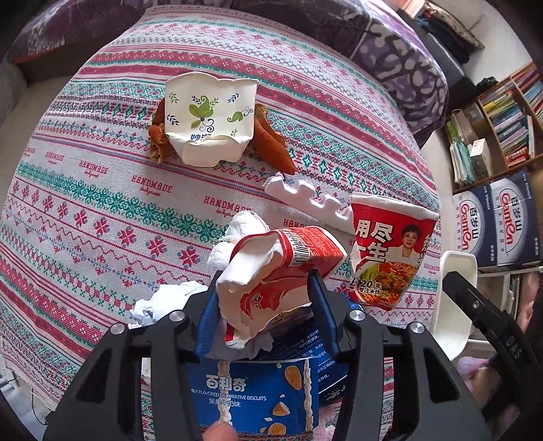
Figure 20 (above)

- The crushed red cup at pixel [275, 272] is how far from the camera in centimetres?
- 10.1 cm
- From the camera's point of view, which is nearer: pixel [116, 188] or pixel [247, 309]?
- pixel [247, 309]
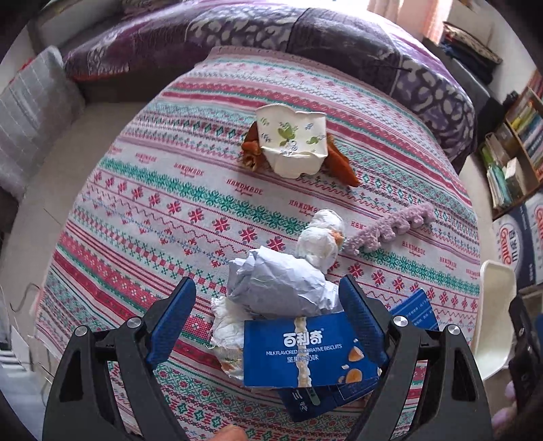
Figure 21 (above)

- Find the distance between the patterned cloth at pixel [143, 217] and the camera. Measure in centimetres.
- 20.0 cm
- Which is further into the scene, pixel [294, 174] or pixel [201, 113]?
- pixel [201, 113]
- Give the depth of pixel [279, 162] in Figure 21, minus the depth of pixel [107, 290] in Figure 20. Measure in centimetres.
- 7.2 cm
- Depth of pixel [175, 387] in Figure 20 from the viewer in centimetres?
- 4.2 cm
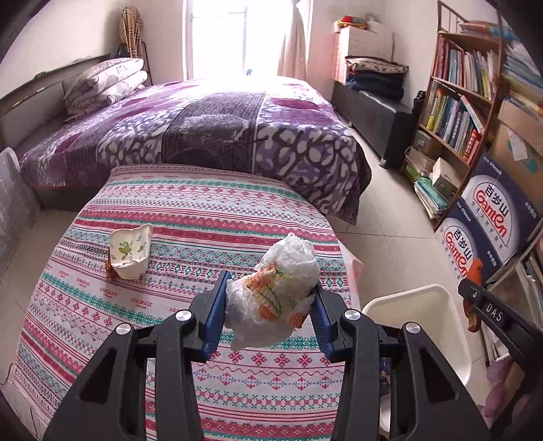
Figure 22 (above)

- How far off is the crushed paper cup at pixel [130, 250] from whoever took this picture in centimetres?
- 28.5 cm
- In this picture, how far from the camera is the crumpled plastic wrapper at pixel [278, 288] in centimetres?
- 9.2 cm
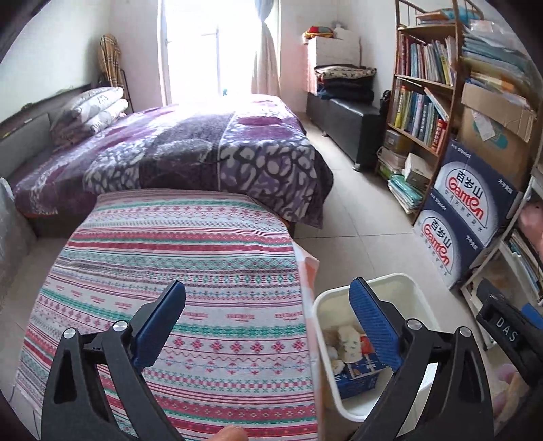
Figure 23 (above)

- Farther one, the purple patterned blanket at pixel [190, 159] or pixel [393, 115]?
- pixel [393, 115]
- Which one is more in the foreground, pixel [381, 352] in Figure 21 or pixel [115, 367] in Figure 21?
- pixel [381, 352] in Figure 21
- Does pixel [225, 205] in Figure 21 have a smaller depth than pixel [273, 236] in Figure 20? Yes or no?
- no
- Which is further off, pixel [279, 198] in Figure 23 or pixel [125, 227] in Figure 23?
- pixel [279, 198] in Figure 23
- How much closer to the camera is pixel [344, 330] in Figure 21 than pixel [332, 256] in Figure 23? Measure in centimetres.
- 59.4 cm
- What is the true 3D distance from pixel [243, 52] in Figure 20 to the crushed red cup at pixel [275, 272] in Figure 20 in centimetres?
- 26.6 cm
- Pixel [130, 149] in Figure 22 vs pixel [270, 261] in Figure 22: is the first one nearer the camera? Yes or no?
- no
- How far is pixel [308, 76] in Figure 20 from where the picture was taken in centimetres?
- 21.5 cm
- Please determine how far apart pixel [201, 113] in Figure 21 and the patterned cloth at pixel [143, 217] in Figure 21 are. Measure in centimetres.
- 16.5 cm
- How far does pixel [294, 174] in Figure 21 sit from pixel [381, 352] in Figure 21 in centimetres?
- 19.4 cm
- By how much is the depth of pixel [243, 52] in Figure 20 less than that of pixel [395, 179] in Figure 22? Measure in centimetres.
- 86.2 cm
